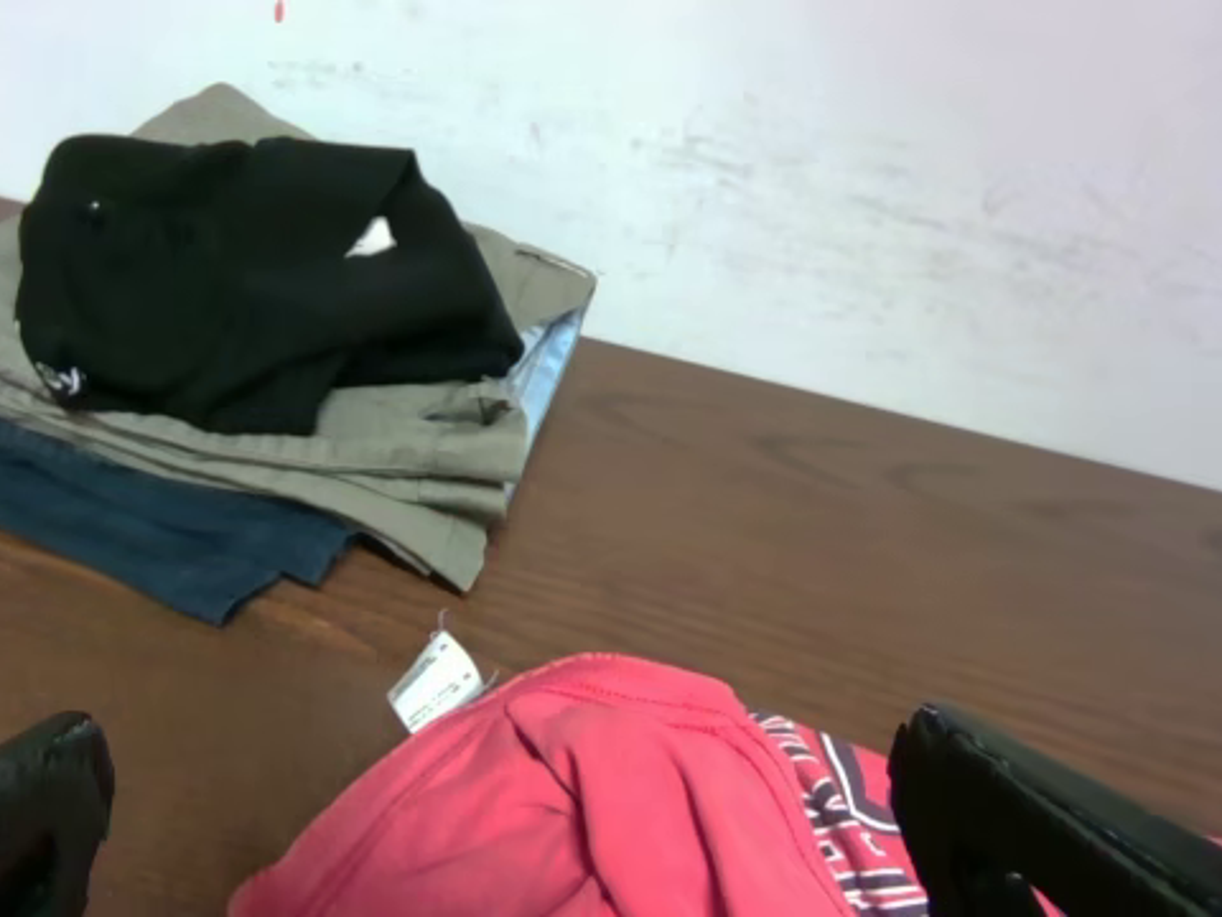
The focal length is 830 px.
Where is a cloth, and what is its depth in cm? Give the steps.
Pixel: (202, 309)
Edges: (21, 283), (495, 289)
Size in pixels = √((495 − 21)² + (289 − 283)²) = 474 px
Real size ≈ 19.8 cm
Depth = focal length × real size ÷ size in pixels = 830 × 19.8 ÷ 474 = 34.7 cm
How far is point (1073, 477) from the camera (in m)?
0.60
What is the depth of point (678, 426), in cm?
52.8
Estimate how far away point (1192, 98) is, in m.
0.50
